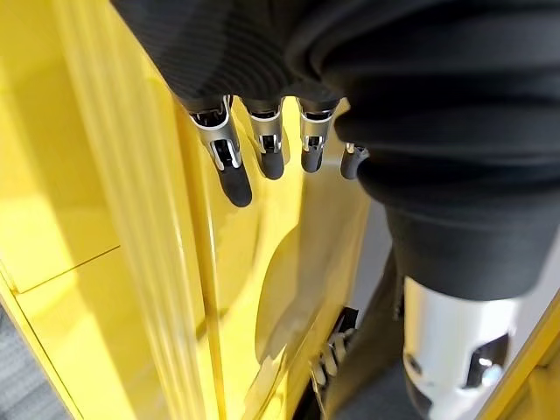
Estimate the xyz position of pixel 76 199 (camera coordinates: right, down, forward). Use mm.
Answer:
(-330, -42, 432)

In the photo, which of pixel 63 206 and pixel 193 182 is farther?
pixel 63 206

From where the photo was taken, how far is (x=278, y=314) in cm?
28.2

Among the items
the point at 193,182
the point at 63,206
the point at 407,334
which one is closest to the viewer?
the point at 407,334

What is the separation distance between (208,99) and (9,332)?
0.799 m

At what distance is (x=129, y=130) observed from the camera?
12.9 cm

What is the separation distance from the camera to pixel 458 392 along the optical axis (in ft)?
0.264

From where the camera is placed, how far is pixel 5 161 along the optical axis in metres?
0.345

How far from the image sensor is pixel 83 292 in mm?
481

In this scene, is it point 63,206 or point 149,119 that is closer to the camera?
point 149,119

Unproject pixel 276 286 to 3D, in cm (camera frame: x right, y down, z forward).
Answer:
(-0.9, 5.7, 25.6)

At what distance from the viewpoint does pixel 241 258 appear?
190 millimetres

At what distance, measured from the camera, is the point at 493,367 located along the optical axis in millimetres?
74

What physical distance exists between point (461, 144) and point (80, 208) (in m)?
0.533

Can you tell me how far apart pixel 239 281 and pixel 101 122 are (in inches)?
4.93

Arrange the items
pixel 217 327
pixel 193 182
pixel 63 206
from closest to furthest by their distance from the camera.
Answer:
pixel 193 182
pixel 217 327
pixel 63 206

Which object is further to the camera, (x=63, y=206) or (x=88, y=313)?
(x=88, y=313)

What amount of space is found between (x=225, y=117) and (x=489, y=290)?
3.76 inches

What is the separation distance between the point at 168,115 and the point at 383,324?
17.0 centimetres

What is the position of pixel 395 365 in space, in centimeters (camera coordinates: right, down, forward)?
(6.6, 8.4, 16.5)

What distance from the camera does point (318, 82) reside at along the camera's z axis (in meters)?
0.063

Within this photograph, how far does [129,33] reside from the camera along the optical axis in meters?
0.101

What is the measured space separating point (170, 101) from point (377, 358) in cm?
18.4
